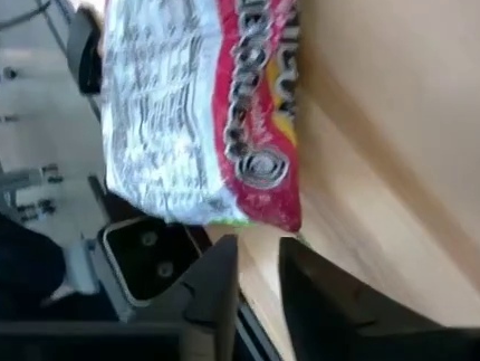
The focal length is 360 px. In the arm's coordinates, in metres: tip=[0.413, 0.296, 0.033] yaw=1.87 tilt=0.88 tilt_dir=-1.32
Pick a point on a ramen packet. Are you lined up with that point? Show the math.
Ramen packet: at (201, 40)
Going straight down, the gripper lands at: (338, 218)
Offset right in the image: about -0.029 m
Offset up in the image: about 0.060 m
Image right, in the arm's axes = (cos(yaw), sin(yaw)) = (cos(1.87), sin(1.87)) = (-0.295, 0.956)
Image up, in the arm's axes = (-sin(yaw), cos(yaw)) = (-0.956, -0.295)
Move = offset right * image right + offset up * image up = -0.029 * (-0.295, 0.956) + 0.060 * (-0.956, -0.295) = (-0.049, -0.045) m
New position = tip + move = (0.413, 0.296) + (-0.049, -0.045) = (0.364, 0.251) m
Length of the move = sqrt((-0.049)^2 + (-0.045)^2) = 0.067 m
Lined up (within 0.02 m)? 0.067 >= 0.02, so no
